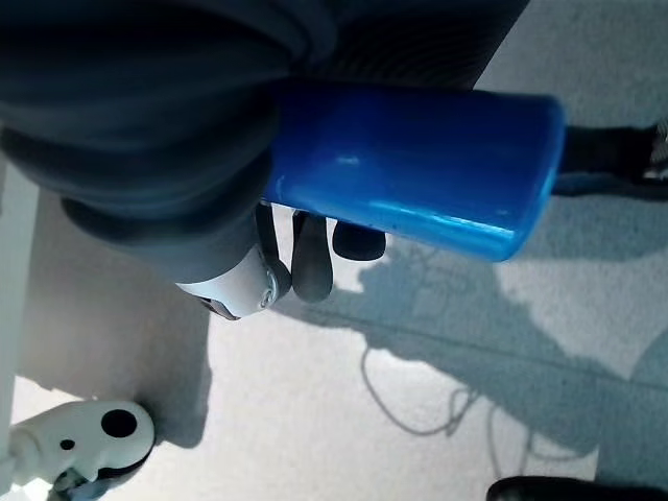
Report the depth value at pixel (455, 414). 0.392 m.
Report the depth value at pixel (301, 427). 0.429 m.
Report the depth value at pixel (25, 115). 0.044 m.
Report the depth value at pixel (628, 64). 0.357 m.
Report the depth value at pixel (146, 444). 0.449 m.
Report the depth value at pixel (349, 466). 0.412 m.
